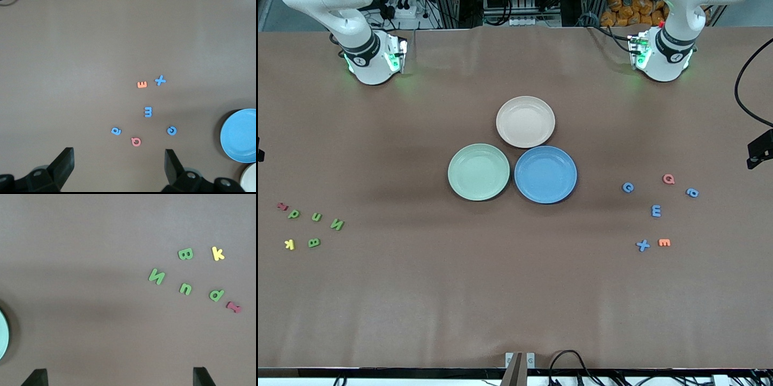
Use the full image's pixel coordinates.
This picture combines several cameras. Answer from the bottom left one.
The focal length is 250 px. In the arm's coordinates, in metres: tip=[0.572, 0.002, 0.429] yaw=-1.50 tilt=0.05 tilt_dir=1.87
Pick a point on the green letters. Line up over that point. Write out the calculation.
Green letters: at (187, 287)
Where the gripper would land: (140, 283)
Gap right in the picture ~ 0.112 m
Gap up in the picture ~ -0.012 m
Picture right, in the arm's axes = (cos(yaw), sin(yaw)) = (cos(-1.50), sin(-1.50)) = (0.071, -0.997)
Picture up, in the arm's axes = (-sin(yaw), cos(yaw)) = (0.997, 0.071)
Move = gap right * picture right + gap up * picture up = 0.112 * (0.071, -0.997) + (-0.012) * (0.997, 0.071) = (-0.004, -0.113) m
New position = tip + move = (0.572, 0.002) + (-0.004, -0.113) = (0.568, -0.111) m
Distance to move = sqrt((-0.004)**2 + (-0.113)**2) = 0.113 m
Lined up before the move (within 0.02 m)? 0.113 >= 0.02, so no
